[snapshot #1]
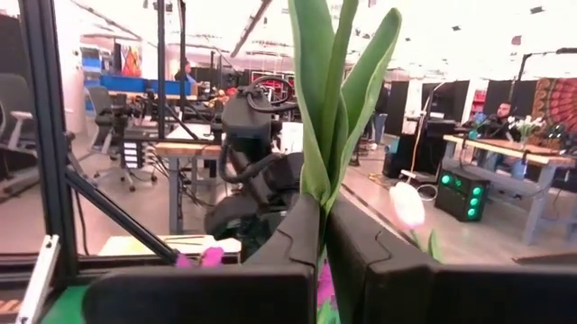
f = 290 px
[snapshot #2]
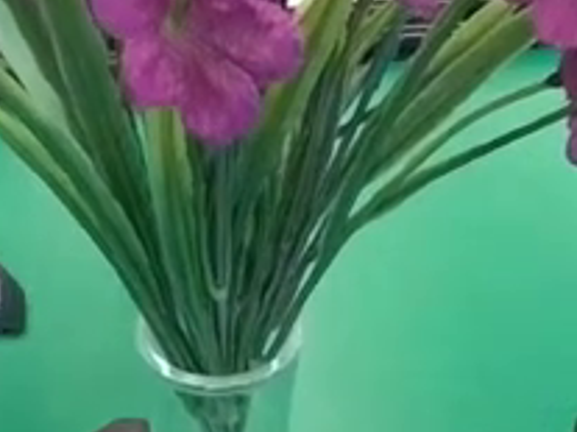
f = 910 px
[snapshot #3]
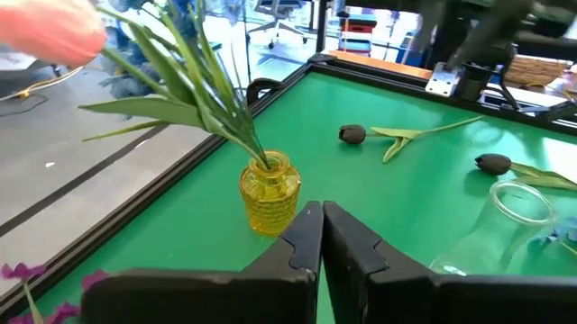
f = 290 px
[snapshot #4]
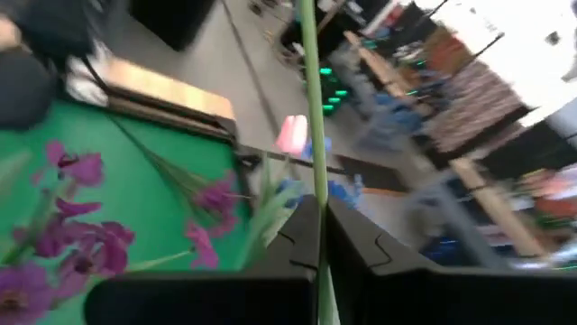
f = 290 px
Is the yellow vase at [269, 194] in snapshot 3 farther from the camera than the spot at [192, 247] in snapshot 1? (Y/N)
N

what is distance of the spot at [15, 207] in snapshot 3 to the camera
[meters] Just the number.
1.45

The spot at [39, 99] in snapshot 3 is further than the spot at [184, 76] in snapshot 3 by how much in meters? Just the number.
2.02

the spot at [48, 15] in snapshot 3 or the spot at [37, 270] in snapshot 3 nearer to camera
spot at [48, 15] in snapshot 3

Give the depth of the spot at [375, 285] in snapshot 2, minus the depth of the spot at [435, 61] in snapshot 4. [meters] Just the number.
-2.87

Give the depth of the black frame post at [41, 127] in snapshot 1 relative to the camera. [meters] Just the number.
0.48

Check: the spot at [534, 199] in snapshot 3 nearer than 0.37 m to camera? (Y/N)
Y

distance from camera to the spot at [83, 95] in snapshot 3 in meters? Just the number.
2.30

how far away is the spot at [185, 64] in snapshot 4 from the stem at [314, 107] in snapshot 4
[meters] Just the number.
2.48

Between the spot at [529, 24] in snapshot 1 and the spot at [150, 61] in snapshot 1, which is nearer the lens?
spot at [529, 24] in snapshot 1

